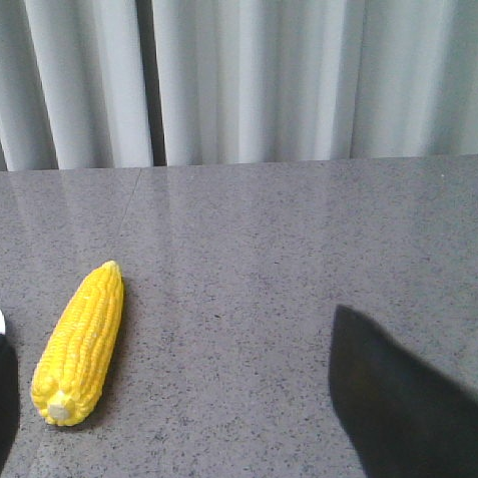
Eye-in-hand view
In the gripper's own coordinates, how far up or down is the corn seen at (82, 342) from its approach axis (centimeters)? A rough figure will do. The gripper should go 14 centimeters down.
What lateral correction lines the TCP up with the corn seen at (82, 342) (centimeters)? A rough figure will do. 7 centimeters left, approximately.
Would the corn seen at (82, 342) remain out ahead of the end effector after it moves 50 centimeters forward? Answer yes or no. no
